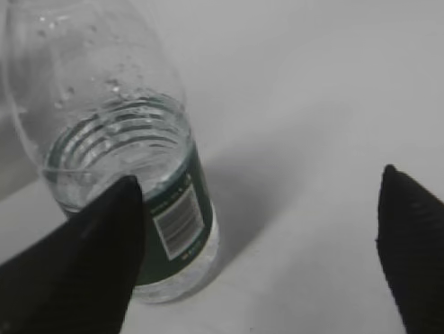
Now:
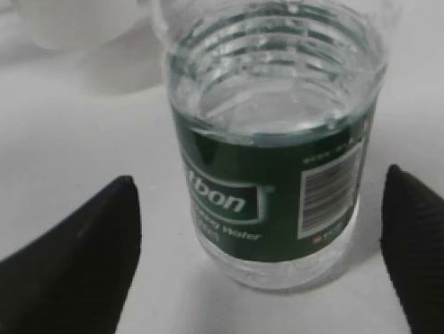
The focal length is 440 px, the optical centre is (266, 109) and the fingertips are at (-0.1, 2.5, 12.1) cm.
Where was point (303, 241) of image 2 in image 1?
[174, 261]
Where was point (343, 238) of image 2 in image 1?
[211, 246]
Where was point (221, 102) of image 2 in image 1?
[94, 183]
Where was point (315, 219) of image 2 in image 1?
[177, 244]
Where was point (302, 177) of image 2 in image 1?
[154, 222]
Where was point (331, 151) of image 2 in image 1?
[168, 200]
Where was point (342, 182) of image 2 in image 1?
[188, 214]
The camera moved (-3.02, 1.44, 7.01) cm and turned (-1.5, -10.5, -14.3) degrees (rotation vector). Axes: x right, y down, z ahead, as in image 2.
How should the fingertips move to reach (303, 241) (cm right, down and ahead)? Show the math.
Same point in image 1: (174, 261)
Lens distortion: small
Corrected for the turn = (174, 261) rotated by (1.5, 10.5, 14.3) degrees = (224, 228)
Disparity in x = 224 − 303 = -79 px
Pixels from centre = 224 − 266 = -42 px
Depth = (focal length × move right − pixels from centre × move ahead) ÷ disparity = (440 × (-3.02) − (-42) × 7.01) ÷ (-79) = (-1328.8 − (-294.42)) ÷ (-79) = -1034.38 ÷ (-79) = 13.1 cm
Right of the camera = (x − centre x) × depth ÷ focal length = (303 − 266) × 13.1 ÷ 440 = 1.1 cm
Down from the camera = (y − centre y) × depth ÷ focal length = (241 − 109) × 13.1 ÷ 440 = 3.9 cm
Offset = (right, down, depth) − fingertips = (1.1, 3.9, 13.1) − (-0.1, 2.5, 12.1) = (1.2, 1.4, 1.0) cm
Between the fingers? maybe
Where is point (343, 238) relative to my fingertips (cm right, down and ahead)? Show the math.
Same point in image 1: (211, 246)
Lens distortion: small
Corrected for the turn = (211, 246) rotated by (1.5, 10.5, 14.3) degrees = (261, 224)
Disparity in x = 261 − 343 = -82 px
Pixels from centre = 261 − 266 = -5 px
Depth = (focal length × move right − pixels from centre × move ahead) ÷ disparity = (440 × (-3.02) − (-5) × 7.01) ÷ (-82) = (-1328.8 − (-35.05)) ÷ (-82) = -1293.75 ÷ (-82) = 15.8 cm
Right of the camera = (x − centre x) × depth ÷ focal length = (343 − 266) × 15.8 ÷ 440 = 2.8 cm
Down from the camera = (y − centre y) × depth ÷ focal length = (238 − 109) × 15.8 ÷ 440 = 4.6 cm
Offset = (right, down, depth) − fingertips = (2.8, 4.6, 15.8) − (-0.1, 2.5, 12.1) = (2.9, 2.1, 3.7) cm
Between the fingers? no
